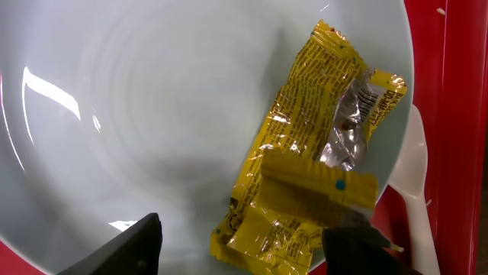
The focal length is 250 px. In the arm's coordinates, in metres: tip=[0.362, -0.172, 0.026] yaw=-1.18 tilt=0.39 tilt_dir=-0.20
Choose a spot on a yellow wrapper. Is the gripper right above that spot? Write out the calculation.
Yellow wrapper: at (306, 153)
Going straight down, the gripper lands at: (231, 204)
Error right in the picture ≈ 0.032 m
Error up in the picture ≈ 0.025 m
Picture right, in the arm's axes = (cos(yaw), sin(yaw)) = (cos(-1.18), sin(-1.18)) = (0.381, -0.925)
Picture up, in the arm's axes = (-sin(yaw), cos(yaw)) = (0.925, 0.381)
Move = error right * picture right + error up * picture up = 0.032 * (0.381, -0.925) + 0.025 * (0.925, 0.381) = (0.035, -0.020) m
New position = tip + move = (0.362, -0.172) + (0.035, -0.020) = (0.397, -0.192) m
Length of the move = sqrt(0.035^2 + (-0.020)^2) = 0.040 m
Lined up (within 0.02 m)? 0.040 >= 0.02, so no
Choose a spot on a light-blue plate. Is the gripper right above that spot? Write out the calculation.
Light-blue plate: at (152, 114)
Going straight down, the gripper lands at: (231, 204)
Error right in the picture ≈ -0.034 m
Error up in the picture ≈ 0.041 m
Picture right, in the arm's axes = (cos(yaw), sin(yaw)) = (cos(-1.18), sin(-1.18)) = (0.381, -0.925)
Picture up, in the arm's axes = (-sin(yaw), cos(yaw)) = (0.925, 0.381)
Move = error right * picture right + error up * picture up = -0.034 * (0.381, -0.925) + 0.041 * (0.925, 0.381) = (0.025, 0.047) m
New position = tip + move = (0.362, -0.172) + (0.025, 0.047) = (0.387, -0.125) m
Length of the move = sqrt(0.025^2 + 0.047^2) = 0.053 m
Lined up (within 0.02 m)? 0.053 >= 0.02, so no
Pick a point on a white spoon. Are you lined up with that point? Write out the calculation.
White spoon: at (412, 176)
Going straight down, the gripper lands at: (231, 204)
Error right in the picture ≈ 0.104 m
Error up in the picture ≈ 0.007 m
Picture right, in the arm's axes = (cos(yaw), sin(yaw)) = (cos(-1.18), sin(-1.18)) = (0.381, -0.925)
Picture up, in the arm's axes = (-sin(yaw), cos(yaw)) = (0.925, 0.381)
Move = error right * picture right + error up * picture up = 0.104 * (0.381, -0.925) + 0.007 * (0.925, 0.381) = (0.046, -0.094) m
New position = tip + move = (0.362, -0.172) + (0.046, -0.094) = (0.408, -0.266) m
Length of the move = sqrt(0.046^2 + (-0.094)^2) = 0.105 m
Lined up (within 0.02 m)? 0.105 >= 0.02, so no
